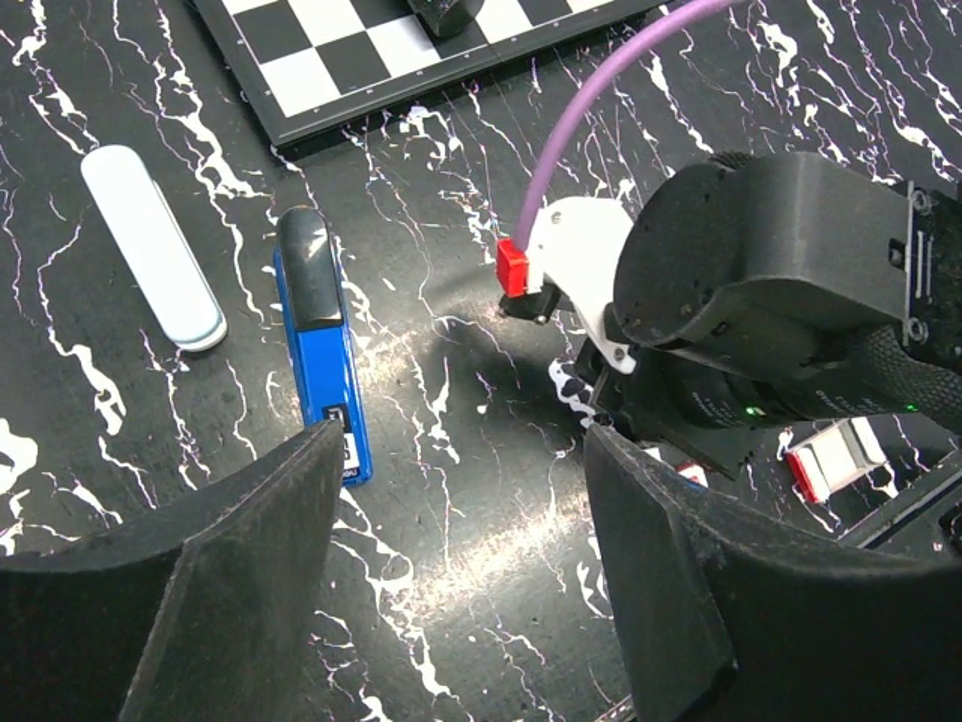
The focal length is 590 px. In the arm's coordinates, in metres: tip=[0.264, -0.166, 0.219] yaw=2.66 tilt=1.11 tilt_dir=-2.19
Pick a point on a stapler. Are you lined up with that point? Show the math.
Stapler: pixel (320, 367)
Going straight down, the gripper lands at: (376, 469)
Error right in the image ≈ -0.034 m
Error up in the image ≈ 0.049 m
Image right, in the arm's axes = (cos(yaw), sin(yaw)) = (cos(2.66), sin(2.66)) = (-0.886, 0.463)
Image up, in the arm's axes = (-sin(yaw), cos(yaw)) = (-0.463, -0.886)
Move = error right × image right + error up × image up = -0.034 × (-0.886, 0.463) + 0.049 × (-0.463, -0.886) = (0.007, -0.059) m
Target = tip + move = (0.264, -0.166) + (0.007, -0.059) = (0.271, -0.225) m
Distance to move = √(0.007² + (-0.059)²) = 0.059 m
Lined up (within 0.02 m)? 0.059 ≥ 0.02, so no
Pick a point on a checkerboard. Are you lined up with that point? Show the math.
Checkerboard: pixel (331, 75)
Going straight down, the gripper lands at: (376, 469)
Error right in the image ≈ -0.039 m
Error up in the image ≈ 0.234 m
Image right, in the arm's axes = (cos(yaw), sin(yaw)) = (cos(2.66), sin(2.66)) = (-0.886, 0.463)
Image up, in the arm's axes = (-sin(yaw), cos(yaw)) = (-0.463, -0.886)
Move = error right × image right + error up × image up = -0.039 × (-0.886, 0.463) + 0.234 × (-0.463, -0.886) = (-0.074, -0.225) m
Target = tip + move = (0.264, -0.166) + (-0.074, -0.225) = (0.190, -0.391) m
Distance to move = √((-0.074)² + (-0.225)²) = 0.237 m
Lined up (within 0.02 m)? 0.237 ≥ 0.02, so no
